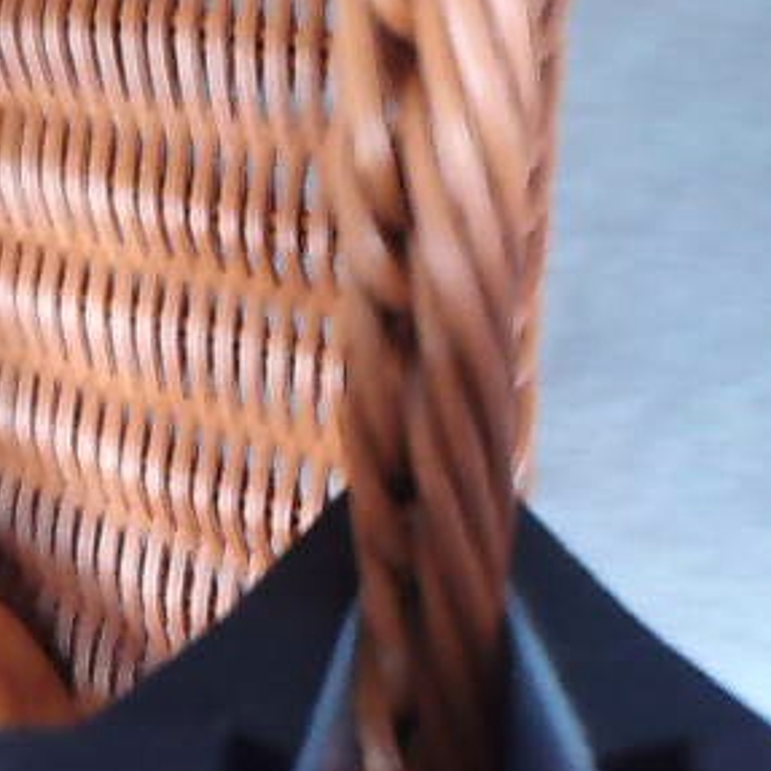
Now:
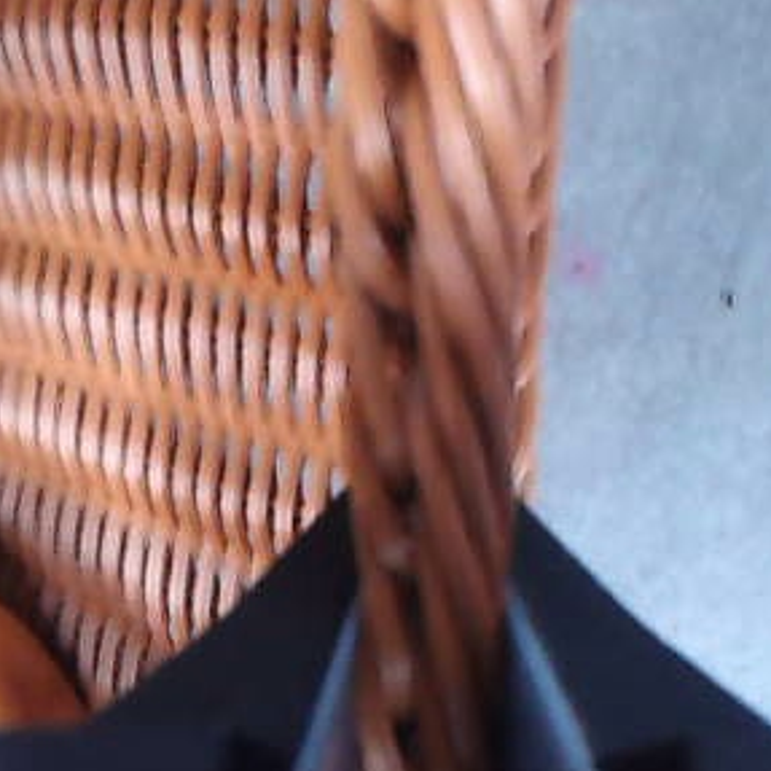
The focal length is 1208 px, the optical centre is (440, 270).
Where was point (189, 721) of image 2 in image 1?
on the gripper
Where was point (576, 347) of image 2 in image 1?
out of view
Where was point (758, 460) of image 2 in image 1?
out of view
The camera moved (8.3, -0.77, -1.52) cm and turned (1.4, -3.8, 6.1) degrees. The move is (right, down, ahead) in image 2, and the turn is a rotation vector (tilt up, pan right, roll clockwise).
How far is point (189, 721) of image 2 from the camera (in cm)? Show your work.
Match in image 1: it moves with the camera, so can't triangulate
Depth ≈ 8.1 cm
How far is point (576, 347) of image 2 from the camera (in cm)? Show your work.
Match in image 1: out of view, so can't triangulate
Depth ≈ 31.2 cm
